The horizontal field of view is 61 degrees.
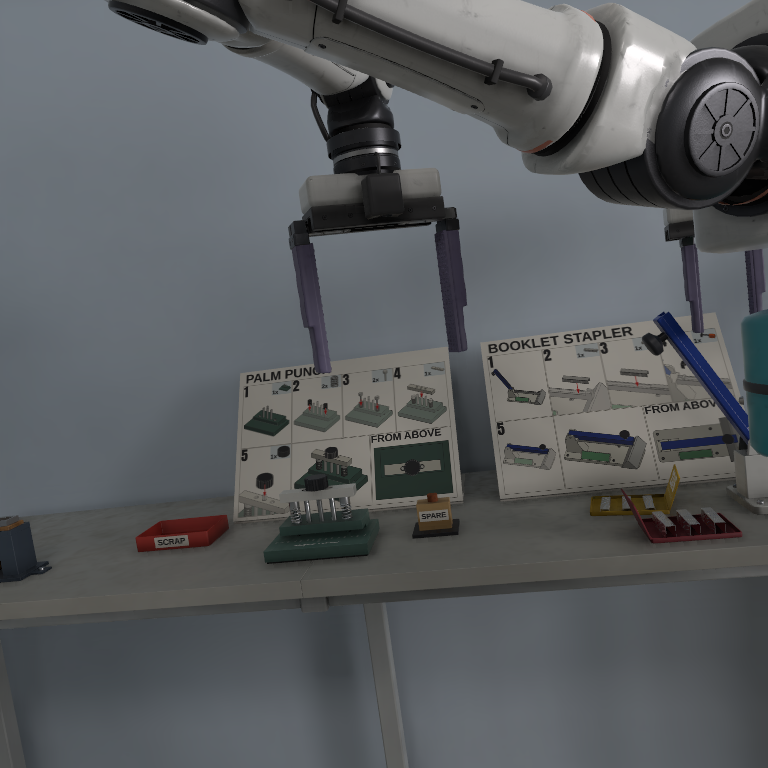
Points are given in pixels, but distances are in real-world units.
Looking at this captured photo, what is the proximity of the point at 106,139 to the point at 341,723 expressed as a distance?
4.501 feet

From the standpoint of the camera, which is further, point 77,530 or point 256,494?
point 77,530

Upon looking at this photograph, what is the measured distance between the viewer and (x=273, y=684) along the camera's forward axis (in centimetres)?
146.5

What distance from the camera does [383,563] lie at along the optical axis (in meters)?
0.895

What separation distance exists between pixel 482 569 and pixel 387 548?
0.168 metres

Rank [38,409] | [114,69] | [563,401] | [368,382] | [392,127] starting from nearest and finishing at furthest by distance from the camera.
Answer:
1. [392,127]
2. [563,401]
3. [368,382]
4. [114,69]
5. [38,409]

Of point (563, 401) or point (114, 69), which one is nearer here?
point (563, 401)

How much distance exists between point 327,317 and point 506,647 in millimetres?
795

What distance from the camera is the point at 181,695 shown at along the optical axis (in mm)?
1500

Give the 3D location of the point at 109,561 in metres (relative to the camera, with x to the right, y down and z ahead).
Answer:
(-0.452, 0.293, 1.069)

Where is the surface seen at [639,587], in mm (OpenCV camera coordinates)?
(522, 416, 1326)

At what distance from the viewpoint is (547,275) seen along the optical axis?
4.203ft

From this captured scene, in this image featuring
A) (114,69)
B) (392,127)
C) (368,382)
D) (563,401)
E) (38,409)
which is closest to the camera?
(392,127)

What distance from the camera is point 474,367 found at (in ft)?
4.335

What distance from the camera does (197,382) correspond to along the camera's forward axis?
140.8 centimetres

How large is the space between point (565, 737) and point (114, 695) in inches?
40.58

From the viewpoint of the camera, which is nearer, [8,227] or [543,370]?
[543,370]

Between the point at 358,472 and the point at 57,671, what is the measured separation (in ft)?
3.170

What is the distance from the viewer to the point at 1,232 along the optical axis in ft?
4.696

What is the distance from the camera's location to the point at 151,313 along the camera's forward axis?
140.4cm

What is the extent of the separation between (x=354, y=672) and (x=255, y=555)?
588mm

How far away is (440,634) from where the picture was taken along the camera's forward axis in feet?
4.581

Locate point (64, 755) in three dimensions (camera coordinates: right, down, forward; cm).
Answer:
(-77.0, 89.5, 156.3)
